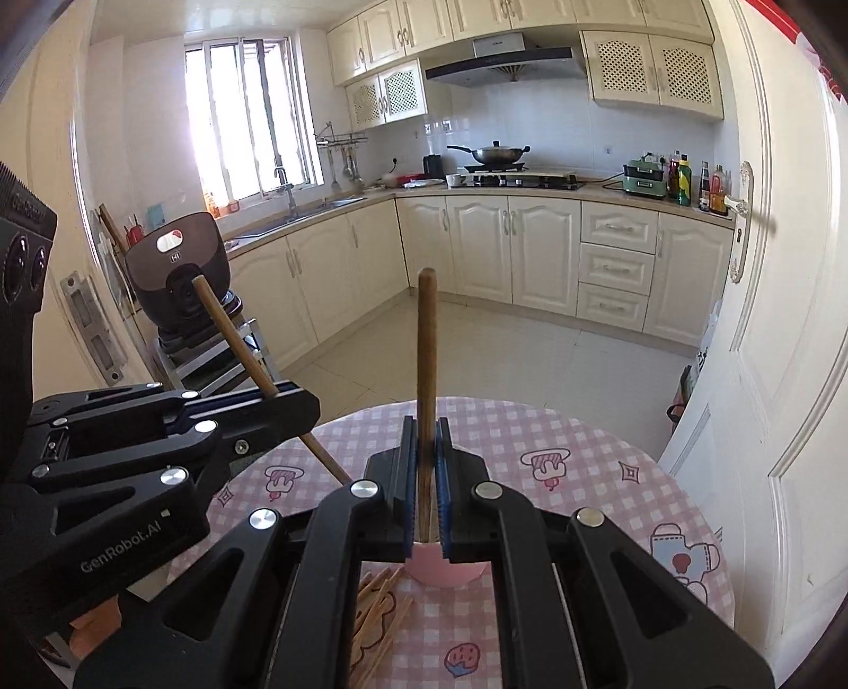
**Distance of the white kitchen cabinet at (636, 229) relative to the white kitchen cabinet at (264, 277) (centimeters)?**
181.9cm

